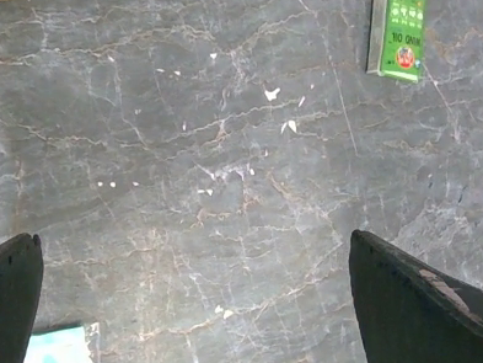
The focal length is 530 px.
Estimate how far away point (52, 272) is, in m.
0.299
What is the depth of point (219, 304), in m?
0.337
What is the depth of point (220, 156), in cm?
33.4
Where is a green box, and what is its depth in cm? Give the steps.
Pixel: (400, 6)
Endpoints: (371, 32), (423, 37)
Apparent size = sqrt((423 - 371)**2 + (37 - 32)**2) = 52 px
Physical size ~ 3.6 cm
Depth = focal length * physical size / apparent size = 530 * 3.6 / 52 = 36.7 cm
